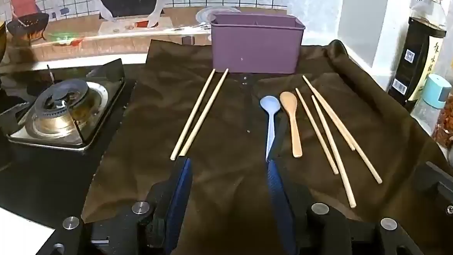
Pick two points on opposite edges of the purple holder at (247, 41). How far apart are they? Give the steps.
Physical span ≈ 17.9 cm
Edge pixels: (212, 41), (300, 44)
Span in pixels = √((300 − 212)² + (44 − 41)²) = 88 px
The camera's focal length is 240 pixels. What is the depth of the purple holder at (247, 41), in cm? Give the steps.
Distance = focal length × physical span / span in pixels = 240 × 17.9 / 88 = 48.8 cm
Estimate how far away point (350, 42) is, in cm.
52.4
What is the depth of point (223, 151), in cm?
31.2
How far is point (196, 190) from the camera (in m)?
0.258
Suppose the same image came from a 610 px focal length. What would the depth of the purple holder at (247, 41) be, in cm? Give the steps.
Distance = focal length × physical span / span in pixels = 610 × 17.9 / 88 = 124.1 cm
